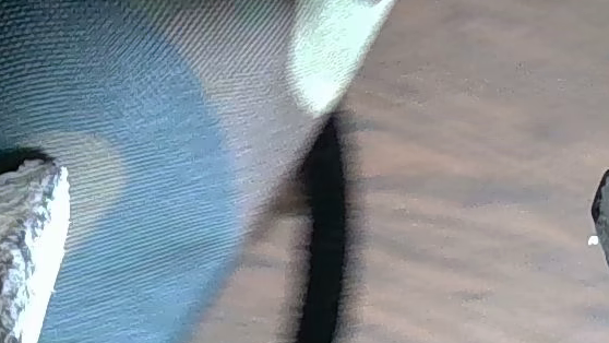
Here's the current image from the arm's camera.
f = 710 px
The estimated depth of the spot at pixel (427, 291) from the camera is 27.8 cm.
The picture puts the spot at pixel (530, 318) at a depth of 27.5 cm.
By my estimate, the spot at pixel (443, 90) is 27.3 cm from the camera.
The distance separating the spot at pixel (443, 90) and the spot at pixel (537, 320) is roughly 9.6 cm.
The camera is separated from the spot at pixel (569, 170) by 27.0 cm.
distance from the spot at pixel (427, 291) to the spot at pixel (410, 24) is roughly 10.2 cm
